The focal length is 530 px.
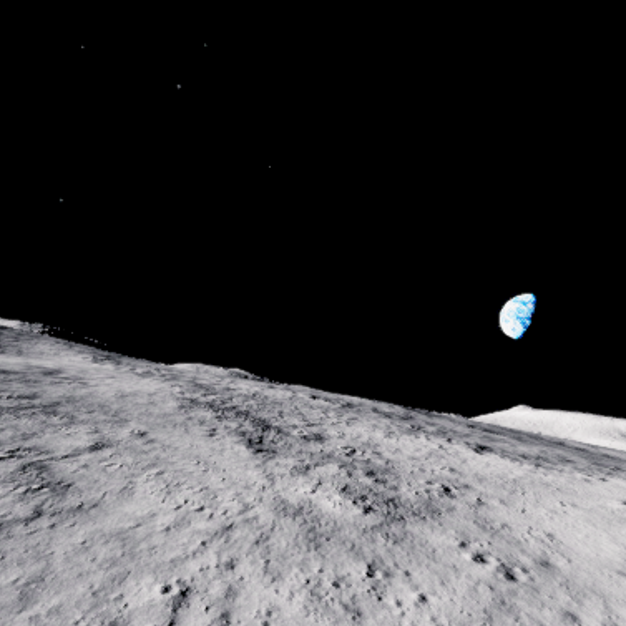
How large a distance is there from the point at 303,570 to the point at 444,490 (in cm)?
1140

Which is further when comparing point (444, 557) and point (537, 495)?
point (537, 495)

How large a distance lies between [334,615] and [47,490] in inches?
418

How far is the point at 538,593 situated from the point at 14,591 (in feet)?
41.4

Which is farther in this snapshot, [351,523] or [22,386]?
[22,386]

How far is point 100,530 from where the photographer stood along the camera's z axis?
583 inches

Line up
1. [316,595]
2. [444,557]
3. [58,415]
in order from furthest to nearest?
[58,415] > [444,557] > [316,595]

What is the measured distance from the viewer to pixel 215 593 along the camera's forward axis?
1224cm

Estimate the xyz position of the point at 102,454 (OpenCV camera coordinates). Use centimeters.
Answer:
(-885, 601, 2219)

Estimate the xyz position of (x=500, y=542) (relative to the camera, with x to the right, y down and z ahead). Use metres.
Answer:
(6.13, 7.57, 17.40)

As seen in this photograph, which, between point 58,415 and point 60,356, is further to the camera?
point 60,356

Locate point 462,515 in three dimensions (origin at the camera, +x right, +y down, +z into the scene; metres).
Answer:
(5.61, 7.70, 19.99)

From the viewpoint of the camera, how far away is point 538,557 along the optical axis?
1633cm

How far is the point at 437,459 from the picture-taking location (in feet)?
105

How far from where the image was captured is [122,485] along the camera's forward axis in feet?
61.3

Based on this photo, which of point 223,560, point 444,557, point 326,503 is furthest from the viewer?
point 326,503

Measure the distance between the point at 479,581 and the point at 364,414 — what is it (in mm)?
44491

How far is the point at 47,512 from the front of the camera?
1554cm

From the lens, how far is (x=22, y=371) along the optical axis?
45035mm

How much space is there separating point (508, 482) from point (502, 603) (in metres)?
14.8

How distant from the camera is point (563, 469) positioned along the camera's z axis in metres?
34.6

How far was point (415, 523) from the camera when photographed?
18.4 metres

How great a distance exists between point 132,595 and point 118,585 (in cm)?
55
